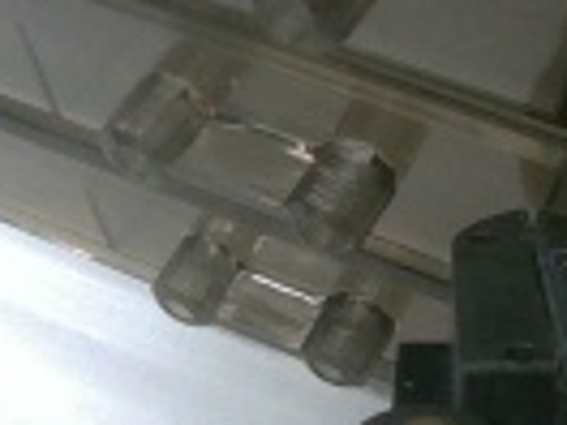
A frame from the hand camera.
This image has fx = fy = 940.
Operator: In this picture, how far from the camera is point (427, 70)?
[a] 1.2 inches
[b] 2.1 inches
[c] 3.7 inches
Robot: [c] 3.7 inches
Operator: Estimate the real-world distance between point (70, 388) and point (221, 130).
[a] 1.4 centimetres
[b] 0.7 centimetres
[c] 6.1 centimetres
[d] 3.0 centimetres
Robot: [c] 6.1 centimetres
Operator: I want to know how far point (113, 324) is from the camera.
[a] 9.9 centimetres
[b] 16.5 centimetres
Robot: [b] 16.5 centimetres
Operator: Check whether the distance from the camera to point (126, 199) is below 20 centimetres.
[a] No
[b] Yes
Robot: [b] Yes
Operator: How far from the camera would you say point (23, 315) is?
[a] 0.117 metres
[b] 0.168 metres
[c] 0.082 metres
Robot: [b] 0.168 metres
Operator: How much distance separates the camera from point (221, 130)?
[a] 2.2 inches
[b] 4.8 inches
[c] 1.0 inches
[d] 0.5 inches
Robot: [b] 4.8 inches
